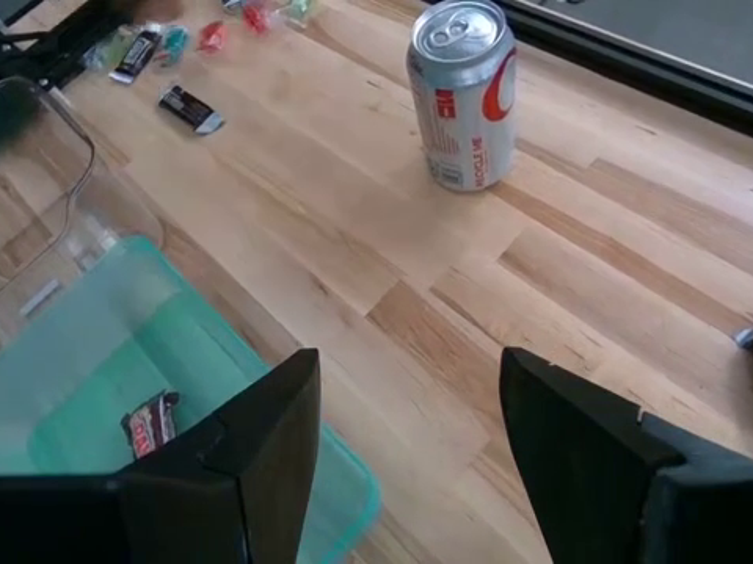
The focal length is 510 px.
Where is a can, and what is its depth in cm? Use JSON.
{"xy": [461, 49], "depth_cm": 28.7}
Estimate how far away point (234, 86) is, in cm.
50.6
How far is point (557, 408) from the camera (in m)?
0.080
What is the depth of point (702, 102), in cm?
37.0
